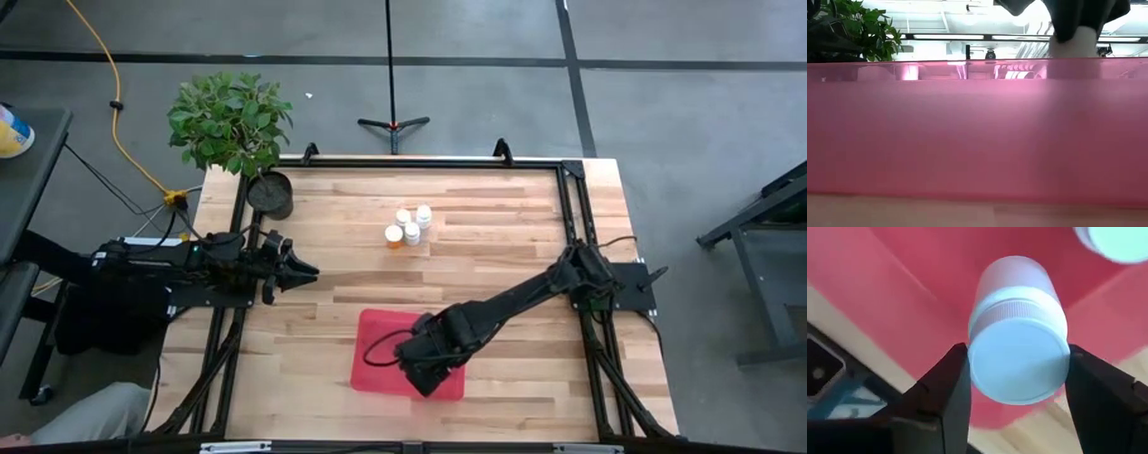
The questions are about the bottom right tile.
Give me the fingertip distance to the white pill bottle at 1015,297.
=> Roughly 21 millimetres.
